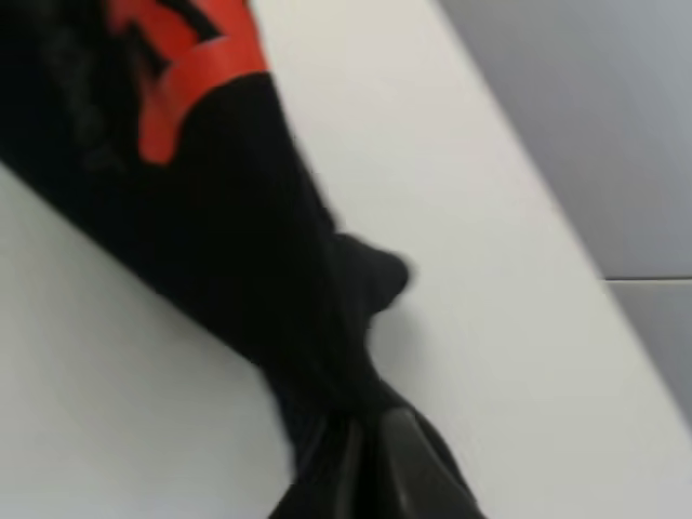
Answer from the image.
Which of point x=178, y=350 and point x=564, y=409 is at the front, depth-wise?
Point x=178, y=350
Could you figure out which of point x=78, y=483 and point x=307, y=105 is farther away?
Point x=307, y=105
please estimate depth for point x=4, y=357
About 0.315 m
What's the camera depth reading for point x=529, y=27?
About 0.479 m
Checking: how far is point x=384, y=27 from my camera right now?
About 0.425 m
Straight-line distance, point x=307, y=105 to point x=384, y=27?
About 0.081 m
